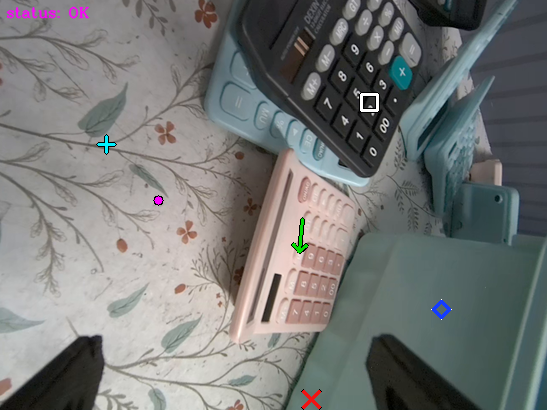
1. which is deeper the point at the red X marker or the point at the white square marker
point at the red X marker
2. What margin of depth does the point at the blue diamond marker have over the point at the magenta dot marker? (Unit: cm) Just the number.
6
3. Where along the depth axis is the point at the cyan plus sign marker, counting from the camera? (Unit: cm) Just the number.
14
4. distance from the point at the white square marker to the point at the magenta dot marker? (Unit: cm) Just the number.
16
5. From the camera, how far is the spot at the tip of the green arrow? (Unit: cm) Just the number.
22
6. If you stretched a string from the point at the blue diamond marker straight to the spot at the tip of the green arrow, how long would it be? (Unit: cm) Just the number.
11
